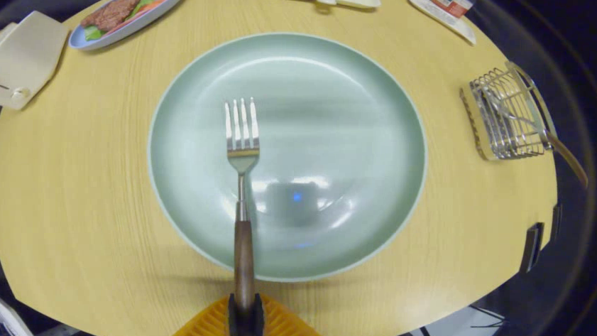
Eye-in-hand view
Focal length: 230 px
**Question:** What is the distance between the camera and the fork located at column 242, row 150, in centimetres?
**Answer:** about 16.0 centimetres

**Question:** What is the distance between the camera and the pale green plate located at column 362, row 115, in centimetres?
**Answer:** about 17.7 centimetres

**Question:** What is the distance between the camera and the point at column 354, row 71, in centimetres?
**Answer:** about 17.5 centimetres

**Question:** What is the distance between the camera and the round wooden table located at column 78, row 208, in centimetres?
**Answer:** about 14.6 centimetres

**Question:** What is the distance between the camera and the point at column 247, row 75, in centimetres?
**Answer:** about 17.1 centimetres

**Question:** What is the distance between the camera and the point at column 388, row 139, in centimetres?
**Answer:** about 17.4 centimetres

